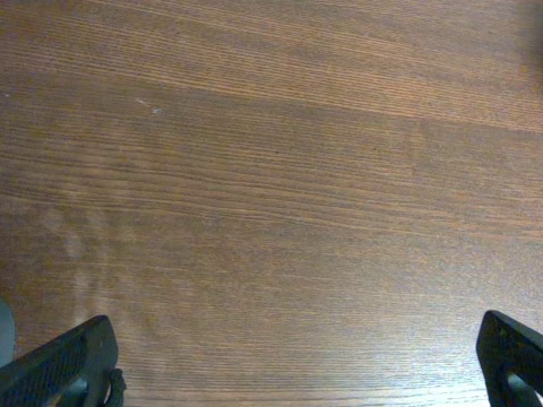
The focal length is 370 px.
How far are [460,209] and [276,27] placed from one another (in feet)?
0.753

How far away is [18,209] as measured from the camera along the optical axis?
30.4 centimetres

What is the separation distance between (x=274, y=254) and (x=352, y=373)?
12.4 cm

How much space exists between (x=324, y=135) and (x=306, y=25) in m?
0.097

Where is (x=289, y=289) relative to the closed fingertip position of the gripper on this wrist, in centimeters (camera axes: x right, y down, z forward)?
(0.9, 3.9, 21.6)

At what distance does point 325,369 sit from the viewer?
0.311 meters

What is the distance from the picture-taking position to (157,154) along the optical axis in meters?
0.310

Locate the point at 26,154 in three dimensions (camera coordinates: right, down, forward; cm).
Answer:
(-19.4, -3.9, 30.6)

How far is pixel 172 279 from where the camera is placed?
30.8cm

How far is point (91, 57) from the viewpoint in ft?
1.018

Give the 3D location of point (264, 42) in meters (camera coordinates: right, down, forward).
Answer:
(-0.006, -0.138, 0.316)

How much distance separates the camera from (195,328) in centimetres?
30.7

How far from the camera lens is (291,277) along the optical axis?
31.2 centimetres

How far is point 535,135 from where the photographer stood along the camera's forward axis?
324 mm

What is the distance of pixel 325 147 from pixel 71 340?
0.863ft

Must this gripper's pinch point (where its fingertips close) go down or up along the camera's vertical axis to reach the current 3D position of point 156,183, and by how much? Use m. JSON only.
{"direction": "up", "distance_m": 0.050}

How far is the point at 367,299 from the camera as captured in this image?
0.314m

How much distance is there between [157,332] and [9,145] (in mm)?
190

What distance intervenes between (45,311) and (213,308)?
0.428ft

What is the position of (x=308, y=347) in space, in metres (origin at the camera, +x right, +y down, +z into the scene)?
(0.032, 0.123, 0.311)

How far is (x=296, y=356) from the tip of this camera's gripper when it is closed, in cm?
23.6

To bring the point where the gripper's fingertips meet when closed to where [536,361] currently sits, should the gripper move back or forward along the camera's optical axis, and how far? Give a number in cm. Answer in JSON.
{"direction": "back", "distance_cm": 2.6}
